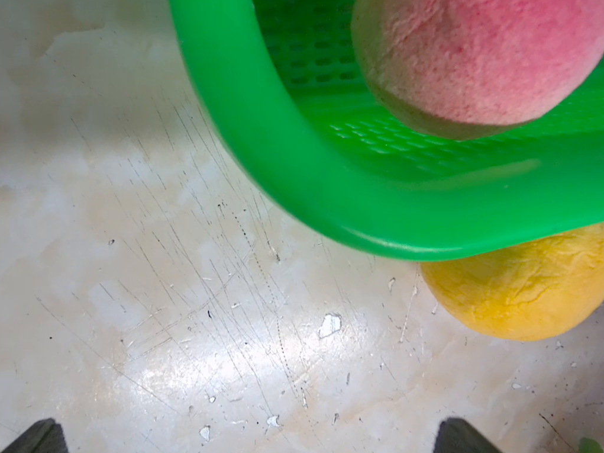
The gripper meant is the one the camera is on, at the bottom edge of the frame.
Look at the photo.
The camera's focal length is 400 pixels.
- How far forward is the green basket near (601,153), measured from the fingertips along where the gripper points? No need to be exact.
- 5cm along the approach axis.
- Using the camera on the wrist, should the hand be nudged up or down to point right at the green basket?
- Up, in its own frame.
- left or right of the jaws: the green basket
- It's right for the green basket.
